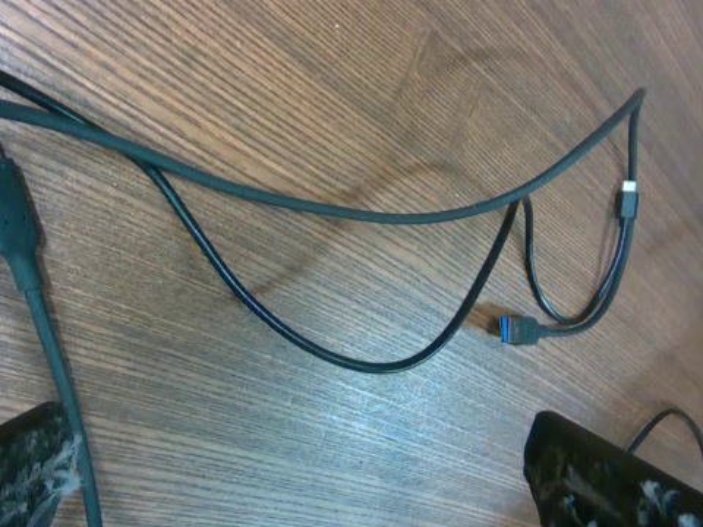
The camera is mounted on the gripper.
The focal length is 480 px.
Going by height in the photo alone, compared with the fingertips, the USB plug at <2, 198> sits higher.
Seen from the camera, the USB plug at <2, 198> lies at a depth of 12.2 cm.
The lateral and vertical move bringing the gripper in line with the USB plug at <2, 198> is 7.8 cm to the left and 3.4 cm up.
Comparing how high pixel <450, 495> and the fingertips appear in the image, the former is lower.
